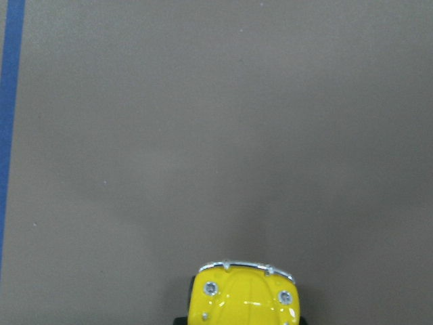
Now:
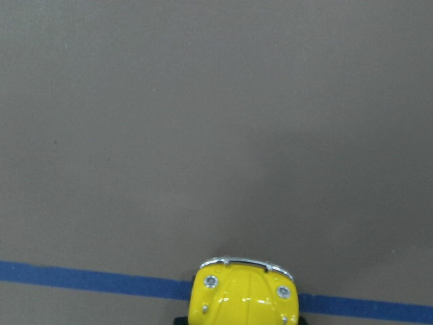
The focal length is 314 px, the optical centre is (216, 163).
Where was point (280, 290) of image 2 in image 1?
moved
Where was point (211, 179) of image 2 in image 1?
hidden
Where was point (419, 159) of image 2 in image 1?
out of view
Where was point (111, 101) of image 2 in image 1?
[148, 231]
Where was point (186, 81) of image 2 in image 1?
[215, 207]
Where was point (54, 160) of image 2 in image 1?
[102, 286]
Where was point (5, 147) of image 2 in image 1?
[59, 277]
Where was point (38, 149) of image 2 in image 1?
[87, 278]
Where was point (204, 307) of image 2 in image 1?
moved
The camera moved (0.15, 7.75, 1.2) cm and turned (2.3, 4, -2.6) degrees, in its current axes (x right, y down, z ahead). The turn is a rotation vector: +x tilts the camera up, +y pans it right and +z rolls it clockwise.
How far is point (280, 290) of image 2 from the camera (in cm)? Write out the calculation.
Same point in image 1: it moved, so can't triangulate
Depth by eye ≈ 13.3 cm
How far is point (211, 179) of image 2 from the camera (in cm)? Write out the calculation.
Same point in image 1: hidden, so can't triangulate
Depth by eye ≈ 16.9 cm
